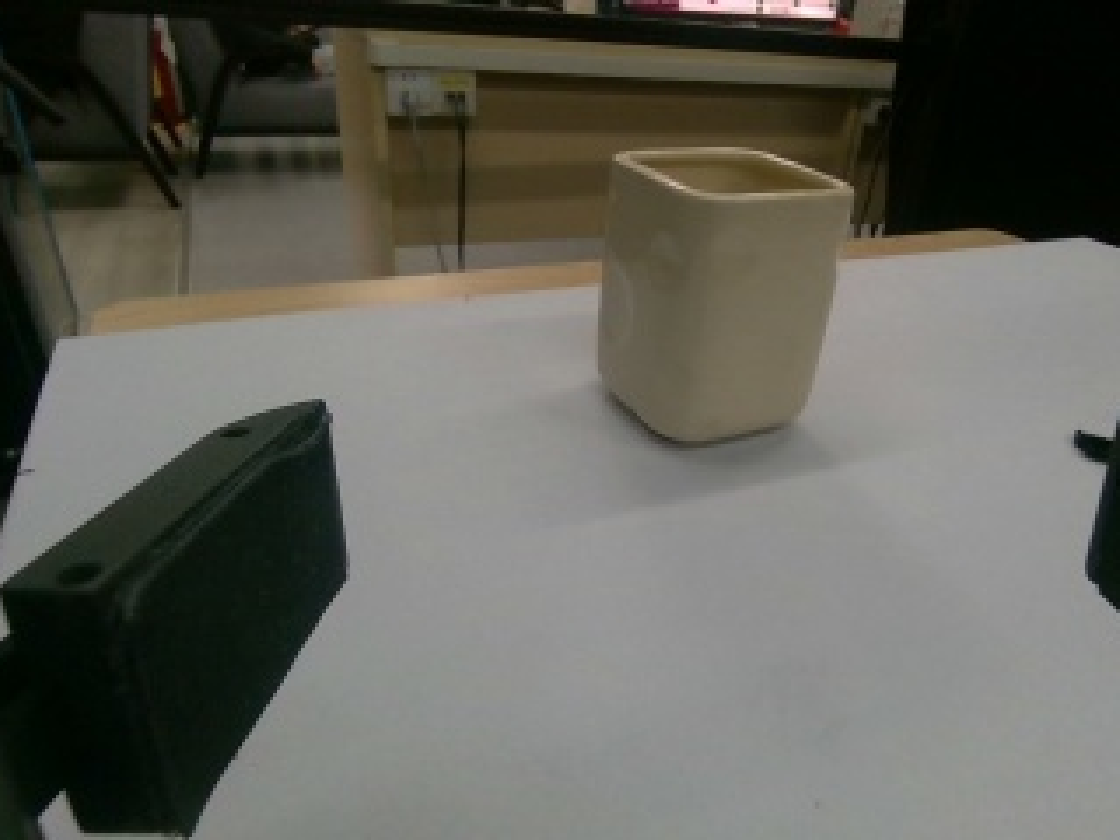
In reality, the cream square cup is nine centimetres wide.
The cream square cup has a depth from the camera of twenty-seven centimetres.
